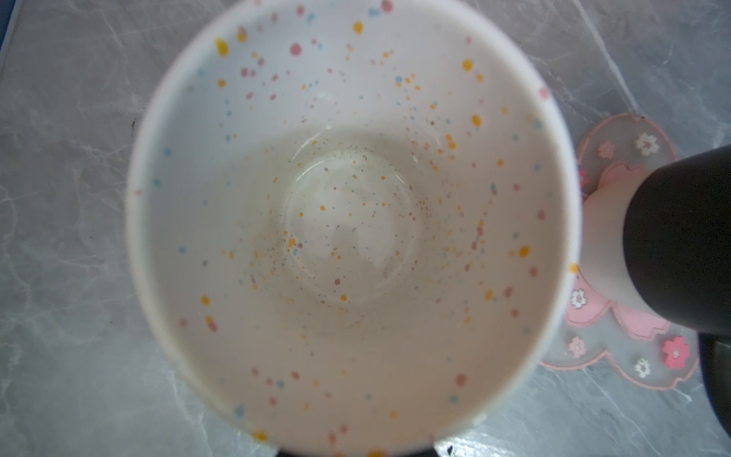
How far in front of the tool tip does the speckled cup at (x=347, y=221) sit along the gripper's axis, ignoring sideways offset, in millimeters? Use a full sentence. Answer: Along the tool axis, the speckled cup at (x=347, y=221) sits beyond the tool tip by 67 mm.
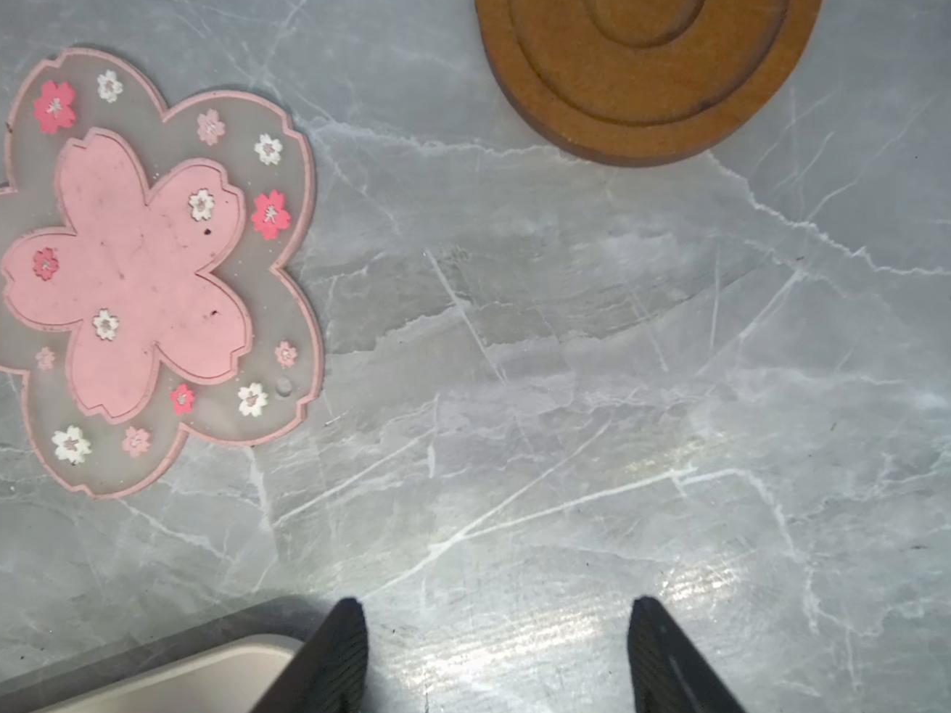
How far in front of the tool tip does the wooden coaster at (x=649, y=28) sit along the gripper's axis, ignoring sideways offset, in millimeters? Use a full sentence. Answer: Along the tool axis, the wooden coaster at (x=649, y=28) sits beyond the tool tip by 125 mm.
